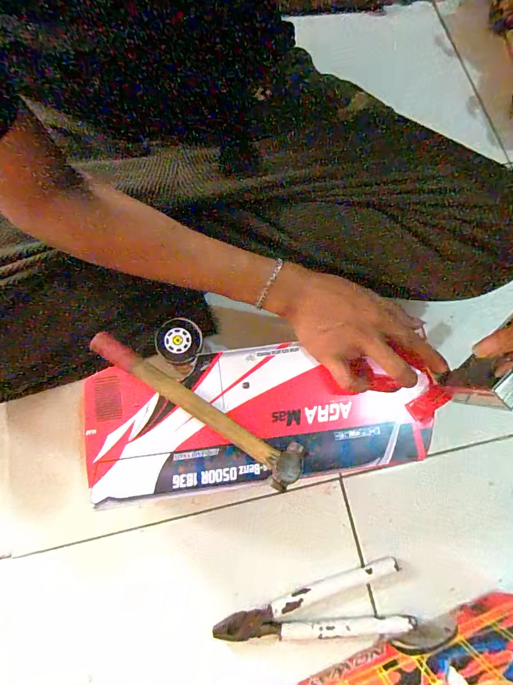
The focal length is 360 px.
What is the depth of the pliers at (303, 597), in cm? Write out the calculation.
Edges: (212, 632), (398, 570)
Physical size across the line of sight ≈ 21.8 cm
Apparent size = sqrt((398 - 212)^2 + (632 - 570)^2) = 196 px
Depth = focal length * physical size / apparent size = 360 * 21.8 / 196 = 40.0 cm
